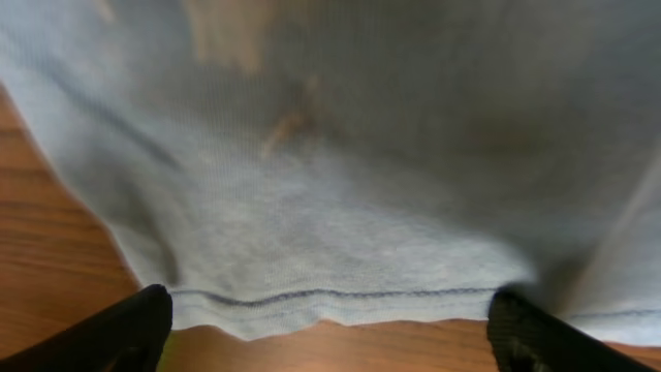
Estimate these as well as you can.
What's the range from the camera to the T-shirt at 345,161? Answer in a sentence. I'd estimate 7.6 cm.
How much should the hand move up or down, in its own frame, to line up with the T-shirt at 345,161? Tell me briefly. 4.4 cm up in the tool frame.
